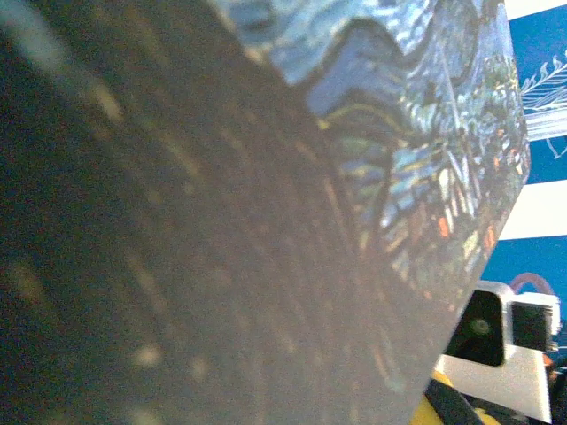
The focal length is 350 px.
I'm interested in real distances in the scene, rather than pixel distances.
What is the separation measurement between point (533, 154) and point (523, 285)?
278 millimetres

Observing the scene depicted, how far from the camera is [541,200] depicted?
676 millimetres

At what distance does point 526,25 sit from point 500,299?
0.55 m

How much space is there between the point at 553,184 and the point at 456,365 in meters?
0.66

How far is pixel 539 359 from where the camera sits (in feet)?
0.59

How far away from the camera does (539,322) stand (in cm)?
17.9

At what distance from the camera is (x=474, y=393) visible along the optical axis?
0.621ft

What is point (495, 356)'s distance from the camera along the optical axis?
18.3 centimetres

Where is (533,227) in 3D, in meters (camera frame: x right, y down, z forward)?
(0.480, 0.031, 0.663)

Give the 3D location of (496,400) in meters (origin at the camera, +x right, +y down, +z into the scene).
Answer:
(0.112, 0.100, 0.182)

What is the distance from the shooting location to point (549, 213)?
662 mm

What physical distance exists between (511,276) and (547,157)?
0.26 m

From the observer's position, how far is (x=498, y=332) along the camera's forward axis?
0.18 metres

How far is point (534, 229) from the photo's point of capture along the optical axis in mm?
661

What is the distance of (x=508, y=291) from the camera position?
7.33 inches

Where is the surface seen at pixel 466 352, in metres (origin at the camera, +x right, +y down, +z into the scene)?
(0.102, 0.079, 0.193)
